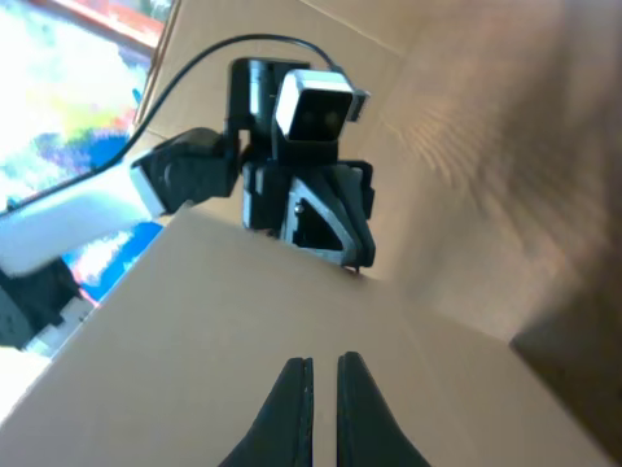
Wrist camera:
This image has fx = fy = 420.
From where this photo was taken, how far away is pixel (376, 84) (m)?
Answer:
It's roughly 0.927 m from the lens.
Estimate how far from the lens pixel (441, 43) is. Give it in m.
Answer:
0.704 m.
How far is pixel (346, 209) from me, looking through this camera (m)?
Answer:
It's roughly 0.273 m from the lens.
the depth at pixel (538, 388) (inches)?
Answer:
It's about 9.5 in away.
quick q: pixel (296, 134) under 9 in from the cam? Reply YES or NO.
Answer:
NO
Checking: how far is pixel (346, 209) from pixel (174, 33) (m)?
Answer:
About 0.796 m.
